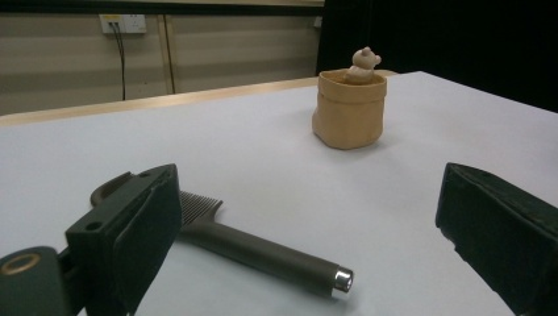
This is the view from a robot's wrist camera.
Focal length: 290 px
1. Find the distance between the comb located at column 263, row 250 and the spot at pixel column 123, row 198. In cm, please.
approx 12.7 cm
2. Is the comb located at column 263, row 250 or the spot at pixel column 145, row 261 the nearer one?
The spot at pixel column 145, row 261 is closer.
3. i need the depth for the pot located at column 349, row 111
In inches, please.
The pot located at column 349, row 111 sits about 12.1 in away.
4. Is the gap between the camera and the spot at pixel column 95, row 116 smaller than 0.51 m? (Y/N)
Y
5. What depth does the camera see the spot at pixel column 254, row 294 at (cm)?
17.8 cm from the camera.
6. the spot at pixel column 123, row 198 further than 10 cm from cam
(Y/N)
N
